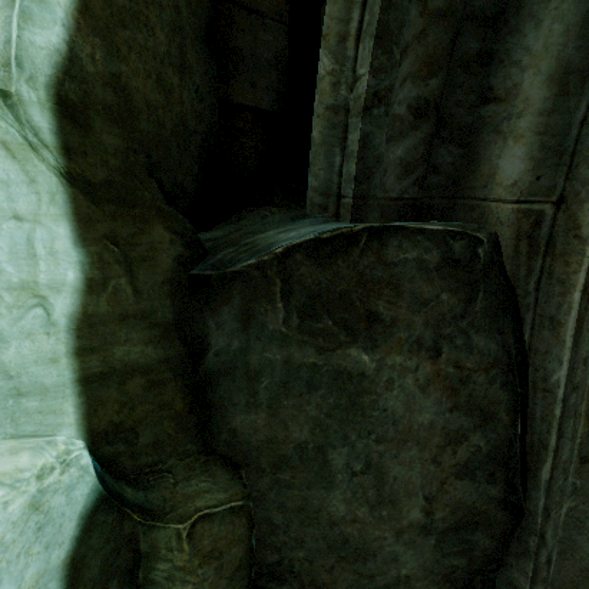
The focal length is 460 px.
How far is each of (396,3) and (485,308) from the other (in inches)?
39.4

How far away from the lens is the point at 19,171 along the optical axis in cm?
118

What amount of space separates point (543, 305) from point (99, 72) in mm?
1595

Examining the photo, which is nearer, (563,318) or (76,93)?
(76,93)

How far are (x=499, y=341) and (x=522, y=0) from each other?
39.3 inches

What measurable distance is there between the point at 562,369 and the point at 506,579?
929 millimetres

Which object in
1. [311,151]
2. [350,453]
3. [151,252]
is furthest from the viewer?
[311,151]

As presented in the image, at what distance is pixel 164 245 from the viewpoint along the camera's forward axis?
142 cm

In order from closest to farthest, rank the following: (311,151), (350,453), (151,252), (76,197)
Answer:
(76,197) → (151,252) → (350,453) → (311,151)

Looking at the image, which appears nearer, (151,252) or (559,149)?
(151,252)

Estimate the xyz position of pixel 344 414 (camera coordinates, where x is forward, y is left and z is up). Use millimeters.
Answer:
(1489, -163, -406)

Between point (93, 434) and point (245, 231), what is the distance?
92 cm

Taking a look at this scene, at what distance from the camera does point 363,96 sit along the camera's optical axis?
67.1 inches

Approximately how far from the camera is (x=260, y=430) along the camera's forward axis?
1.49 metres

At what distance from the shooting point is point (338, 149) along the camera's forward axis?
1.84 meters

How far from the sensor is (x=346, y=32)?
1.70m

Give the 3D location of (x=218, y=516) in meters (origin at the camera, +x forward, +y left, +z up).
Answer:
(1.24, 0.22, -0.64)

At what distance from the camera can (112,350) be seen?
1303 millimetres

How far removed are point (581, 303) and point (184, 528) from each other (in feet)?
4.59

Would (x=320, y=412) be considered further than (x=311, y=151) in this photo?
No

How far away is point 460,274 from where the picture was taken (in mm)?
1522

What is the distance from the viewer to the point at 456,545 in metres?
1.68

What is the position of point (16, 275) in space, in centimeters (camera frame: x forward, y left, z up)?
(115, 72, 4)
